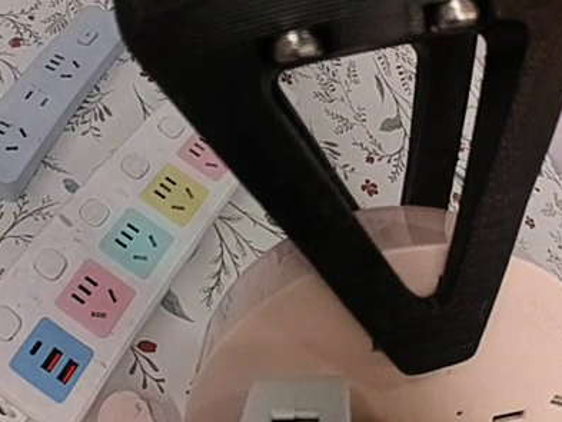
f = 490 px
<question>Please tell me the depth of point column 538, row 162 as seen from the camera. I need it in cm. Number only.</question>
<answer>6.7</answer>
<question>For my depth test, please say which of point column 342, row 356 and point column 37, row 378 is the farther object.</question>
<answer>point column 37, row 378</answer>
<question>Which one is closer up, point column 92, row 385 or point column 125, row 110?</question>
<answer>point column 92, row 385</answer>
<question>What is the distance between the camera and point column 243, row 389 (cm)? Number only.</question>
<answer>9.1</answer>
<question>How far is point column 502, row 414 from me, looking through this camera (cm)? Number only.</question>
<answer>9.2</answer>
